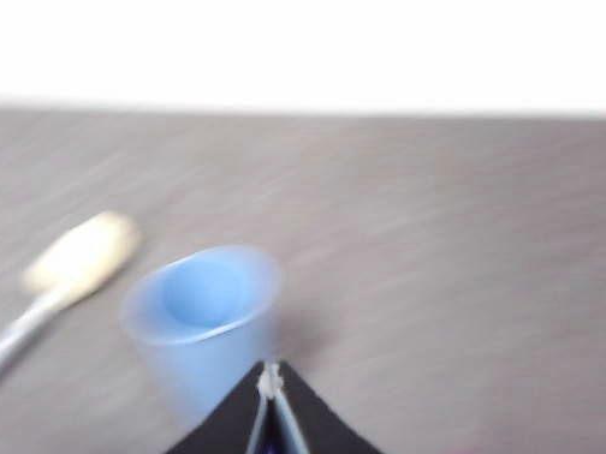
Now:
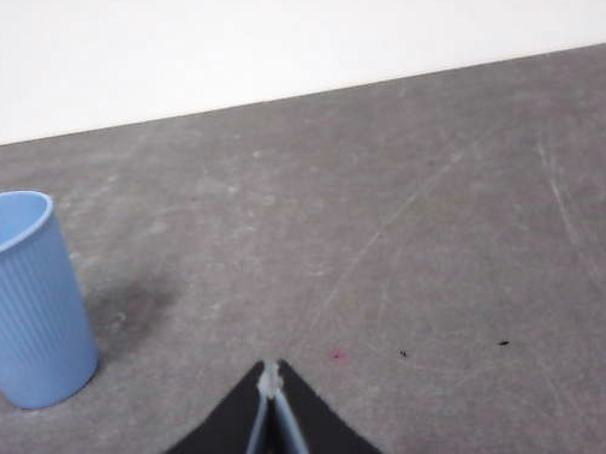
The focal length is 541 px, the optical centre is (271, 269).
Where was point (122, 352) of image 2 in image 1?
hidden
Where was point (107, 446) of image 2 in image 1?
out of view
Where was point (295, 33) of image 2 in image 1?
[460, 61]
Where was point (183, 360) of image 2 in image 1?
hidden
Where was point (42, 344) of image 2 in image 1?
hidden
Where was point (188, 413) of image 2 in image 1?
out of view
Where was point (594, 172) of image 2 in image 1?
out of view
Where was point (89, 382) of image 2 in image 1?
hidden
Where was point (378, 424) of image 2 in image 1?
out of view
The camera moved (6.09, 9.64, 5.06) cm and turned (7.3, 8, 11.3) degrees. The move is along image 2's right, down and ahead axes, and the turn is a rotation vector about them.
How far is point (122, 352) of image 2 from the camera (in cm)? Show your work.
Match in image 1: hidden, so can't triangulate
Estimated depth ≈ 34.3 cm
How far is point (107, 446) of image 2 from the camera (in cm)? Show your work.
Match in image 1: out of view, so can't triangulate
Estimated depth ≈ 28.2 cm
